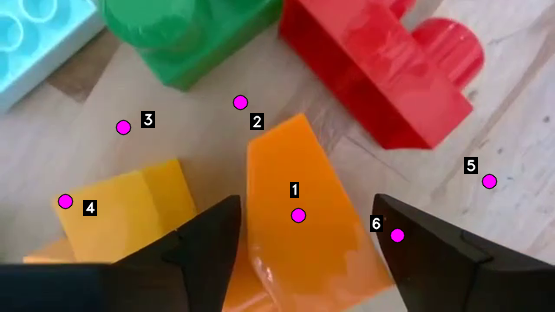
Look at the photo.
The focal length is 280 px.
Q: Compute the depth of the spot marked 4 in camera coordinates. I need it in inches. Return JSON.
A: {"estimate_in": 3.4}
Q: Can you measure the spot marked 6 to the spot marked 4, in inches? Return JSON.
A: {"estimate_in": 4.1}
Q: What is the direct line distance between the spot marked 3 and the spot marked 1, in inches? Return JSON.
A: {"estimate_in": 3.2}
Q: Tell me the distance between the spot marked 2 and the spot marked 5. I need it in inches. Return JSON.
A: {"estimate_in": 4.3}
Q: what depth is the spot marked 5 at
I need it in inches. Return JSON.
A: {"estimate_in": 4.6}
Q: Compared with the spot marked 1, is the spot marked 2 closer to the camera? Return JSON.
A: {"estimate": false}
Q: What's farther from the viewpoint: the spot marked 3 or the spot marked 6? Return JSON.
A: {"estimate": "spot marked 3"}
